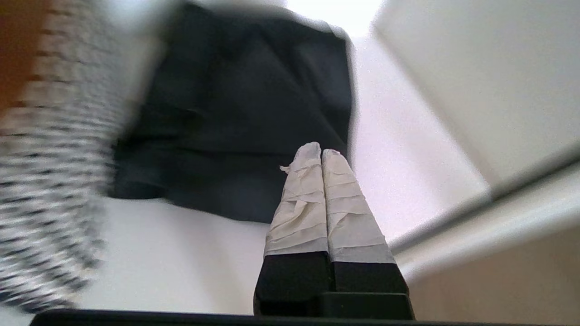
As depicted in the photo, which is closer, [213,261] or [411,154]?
[213,261]

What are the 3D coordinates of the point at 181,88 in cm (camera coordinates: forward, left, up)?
(39.8, 15.4, 10.7)

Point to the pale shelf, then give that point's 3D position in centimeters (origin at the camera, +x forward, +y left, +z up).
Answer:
(181, 253), at (35.9, 13.8, -10.7)

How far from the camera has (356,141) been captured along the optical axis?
555 mm

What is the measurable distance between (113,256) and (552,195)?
67.5cm

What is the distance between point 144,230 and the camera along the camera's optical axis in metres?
0.36

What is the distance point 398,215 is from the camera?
49.4 cm

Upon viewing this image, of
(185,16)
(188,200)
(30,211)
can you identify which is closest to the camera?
(30,211)

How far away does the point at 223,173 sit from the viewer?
0.34m

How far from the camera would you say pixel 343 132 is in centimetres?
43.6

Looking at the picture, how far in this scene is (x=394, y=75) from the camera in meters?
0.69

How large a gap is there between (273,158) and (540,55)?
0.47 metres

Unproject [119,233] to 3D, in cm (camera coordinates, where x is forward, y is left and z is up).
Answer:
(34.8, 20.9, -8.0)

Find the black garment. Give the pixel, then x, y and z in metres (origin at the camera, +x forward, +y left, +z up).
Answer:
(235, 117), at (0.376, 0.074, 0.063)

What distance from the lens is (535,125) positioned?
51.6cm

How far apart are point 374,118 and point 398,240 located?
25.7cm

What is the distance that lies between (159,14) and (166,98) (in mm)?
224

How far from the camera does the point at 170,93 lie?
1.287 ft

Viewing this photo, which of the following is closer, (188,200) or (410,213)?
(188,200)
